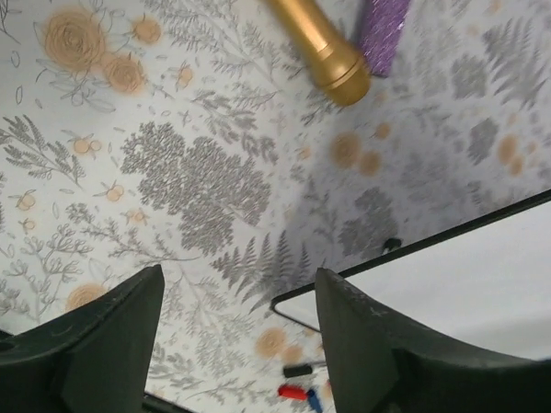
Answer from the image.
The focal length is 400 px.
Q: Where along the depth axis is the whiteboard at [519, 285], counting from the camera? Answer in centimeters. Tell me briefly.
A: Somewhere near 34.1 cm.
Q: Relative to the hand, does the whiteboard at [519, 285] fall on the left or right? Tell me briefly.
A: Right, as far as I can tell.
